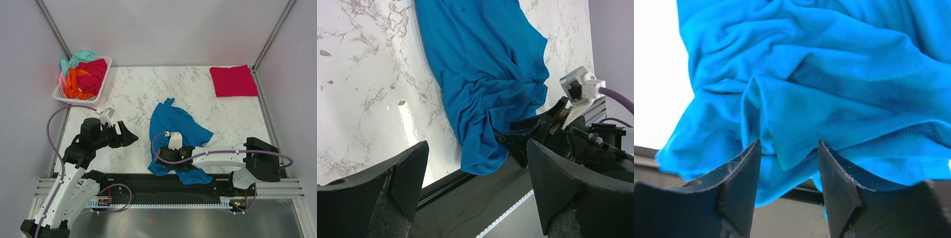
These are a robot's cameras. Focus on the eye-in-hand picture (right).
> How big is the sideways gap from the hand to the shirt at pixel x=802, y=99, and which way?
1.0 cm right.
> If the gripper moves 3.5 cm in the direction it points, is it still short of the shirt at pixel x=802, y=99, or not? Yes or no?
No.
